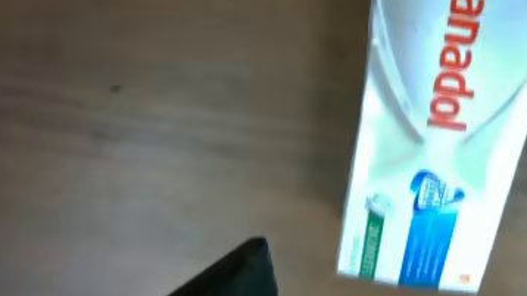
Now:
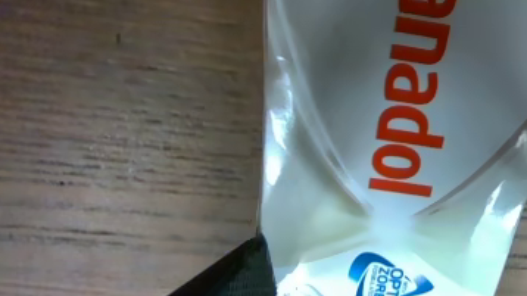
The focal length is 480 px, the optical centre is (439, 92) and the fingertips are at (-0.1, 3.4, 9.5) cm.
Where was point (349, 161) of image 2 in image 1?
[415, 106]
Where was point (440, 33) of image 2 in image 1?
[474, 26]
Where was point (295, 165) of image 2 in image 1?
[381, 109]
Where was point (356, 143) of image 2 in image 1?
[421, 95]
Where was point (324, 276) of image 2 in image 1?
[393, 187]
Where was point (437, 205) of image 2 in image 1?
[470, 137]
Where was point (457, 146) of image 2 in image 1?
[482, 96]
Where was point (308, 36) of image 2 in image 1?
[395, 26]
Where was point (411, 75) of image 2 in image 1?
[456, 52]
